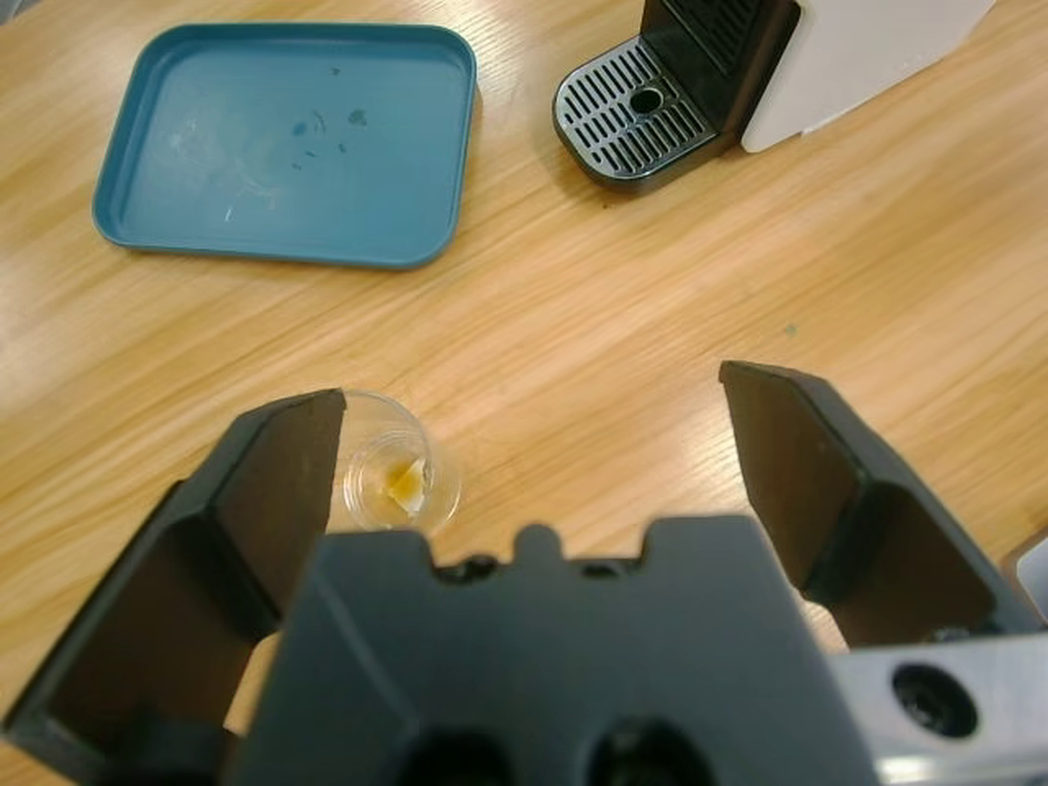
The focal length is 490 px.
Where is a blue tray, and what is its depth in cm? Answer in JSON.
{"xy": [271, 140], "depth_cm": 32.0}
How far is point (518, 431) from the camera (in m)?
0.28
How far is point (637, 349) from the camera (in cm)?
28.9
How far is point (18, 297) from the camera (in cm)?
31.0
